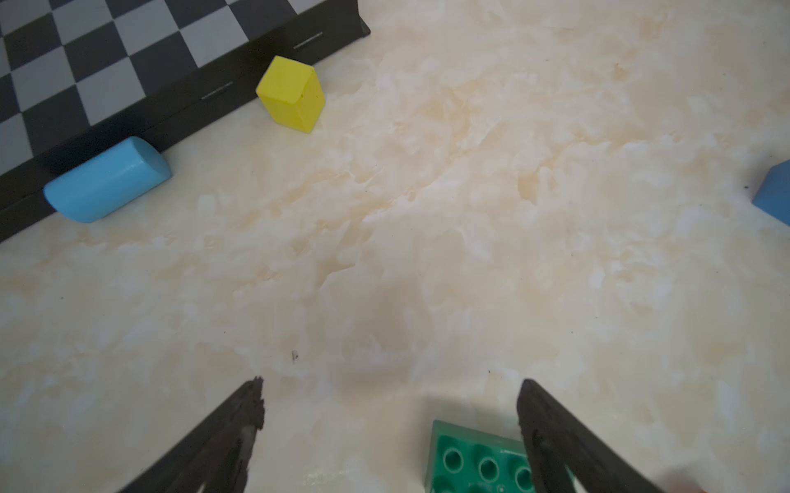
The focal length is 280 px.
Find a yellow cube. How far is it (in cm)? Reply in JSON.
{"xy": [289, 91], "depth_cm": 17.4}
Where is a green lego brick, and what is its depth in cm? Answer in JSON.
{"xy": [475, 461], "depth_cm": 12.5}
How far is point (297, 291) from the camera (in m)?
0.170
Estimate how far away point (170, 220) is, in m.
0.187
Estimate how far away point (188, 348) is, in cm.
16.5
